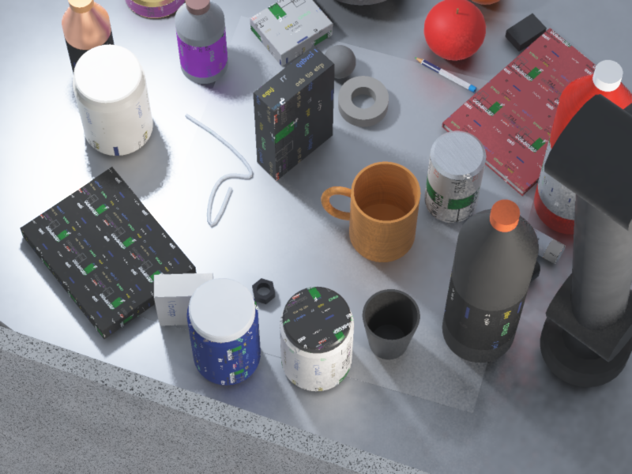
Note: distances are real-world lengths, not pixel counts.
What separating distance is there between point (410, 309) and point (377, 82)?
1.107 feet

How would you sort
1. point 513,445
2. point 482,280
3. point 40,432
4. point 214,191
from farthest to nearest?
point 214,191
point 513,445
point 482,280
point 40,432

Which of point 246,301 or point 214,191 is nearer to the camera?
point 246,301

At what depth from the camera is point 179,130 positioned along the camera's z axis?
216.9 cm

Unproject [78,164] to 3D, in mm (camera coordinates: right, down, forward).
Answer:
(-298, -91, 2147)

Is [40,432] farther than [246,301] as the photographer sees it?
No

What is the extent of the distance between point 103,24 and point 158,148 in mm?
176

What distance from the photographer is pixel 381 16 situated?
224.5 centimetres

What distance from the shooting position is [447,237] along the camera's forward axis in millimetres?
2104

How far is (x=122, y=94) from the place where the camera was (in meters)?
2.038

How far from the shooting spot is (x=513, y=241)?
5.887ft

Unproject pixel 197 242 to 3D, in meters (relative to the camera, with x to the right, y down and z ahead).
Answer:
(-0.145, 0.006, 2.100)

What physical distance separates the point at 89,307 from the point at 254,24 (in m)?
0.442

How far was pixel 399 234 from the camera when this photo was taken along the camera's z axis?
2.026m

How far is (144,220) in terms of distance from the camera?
2.085m

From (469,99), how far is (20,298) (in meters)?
0.616

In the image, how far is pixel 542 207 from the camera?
209.0 cm
